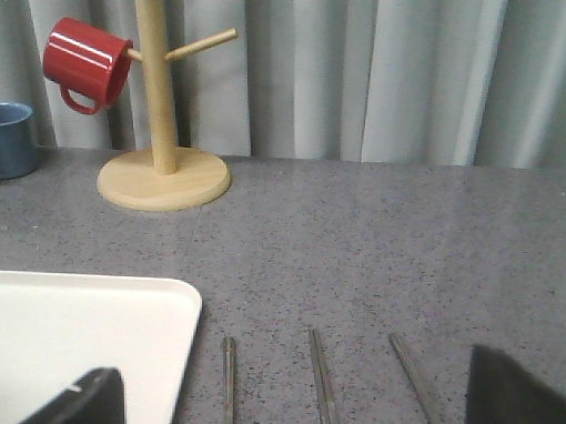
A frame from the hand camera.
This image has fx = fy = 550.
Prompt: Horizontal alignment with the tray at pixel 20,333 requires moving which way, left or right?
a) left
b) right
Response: a)

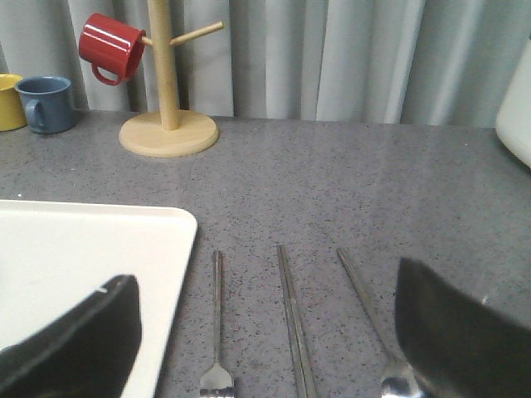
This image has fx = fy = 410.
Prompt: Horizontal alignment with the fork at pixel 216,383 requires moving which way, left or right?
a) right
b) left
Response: b)

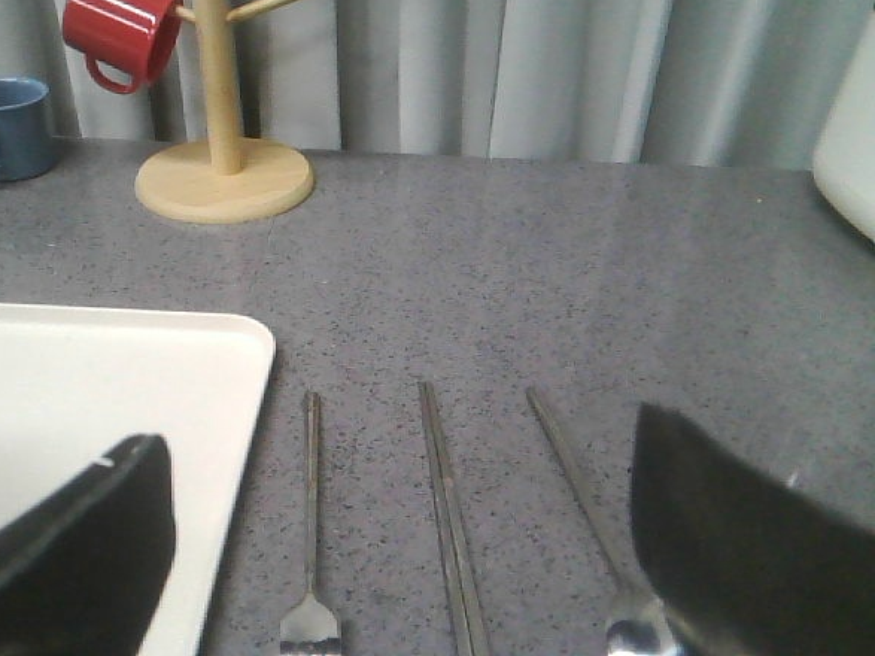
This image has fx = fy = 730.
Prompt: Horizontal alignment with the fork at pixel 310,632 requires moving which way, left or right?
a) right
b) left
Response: b)

